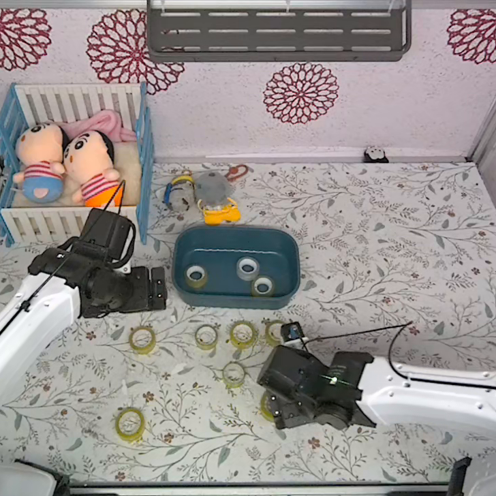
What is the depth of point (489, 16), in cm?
101.3
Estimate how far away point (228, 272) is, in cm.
103.2
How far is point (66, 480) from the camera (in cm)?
68.1
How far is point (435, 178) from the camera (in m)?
1.216
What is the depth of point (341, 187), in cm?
120.0
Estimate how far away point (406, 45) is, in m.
0.933
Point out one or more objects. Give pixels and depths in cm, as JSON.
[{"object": "pink blanket", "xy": [110, 122], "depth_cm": 112.6}, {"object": "large yellow tape roll", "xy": [142, 340], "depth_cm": 94.7}, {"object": "blue plush doll", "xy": [41, 147], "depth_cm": 107.4}, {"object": "grey plush toy blue straps", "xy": [180, 193], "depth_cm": 111.2}]
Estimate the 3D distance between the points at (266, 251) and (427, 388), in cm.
56.2
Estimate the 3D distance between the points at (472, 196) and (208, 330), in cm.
70.0
